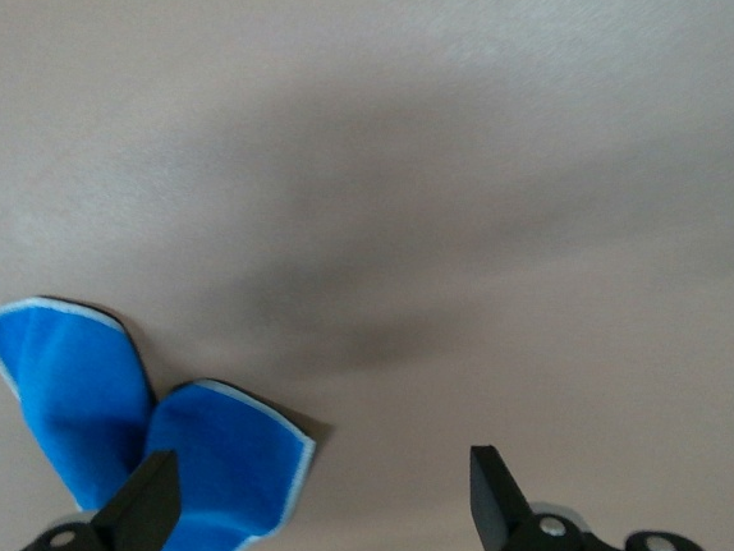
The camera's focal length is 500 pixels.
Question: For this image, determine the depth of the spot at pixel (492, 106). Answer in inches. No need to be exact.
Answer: Approximately 9 in.

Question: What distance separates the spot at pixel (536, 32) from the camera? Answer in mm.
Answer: Roughly 205 mm from the viewpoint.

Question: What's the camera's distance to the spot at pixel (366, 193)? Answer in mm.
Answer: It's 242 mm away.

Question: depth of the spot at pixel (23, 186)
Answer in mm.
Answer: The camera is 271 mm from the spot at pixel (23, 186).

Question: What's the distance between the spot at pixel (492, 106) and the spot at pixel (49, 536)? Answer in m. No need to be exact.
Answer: About 0.21 m, straight-line.

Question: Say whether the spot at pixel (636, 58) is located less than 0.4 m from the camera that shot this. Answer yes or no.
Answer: yes

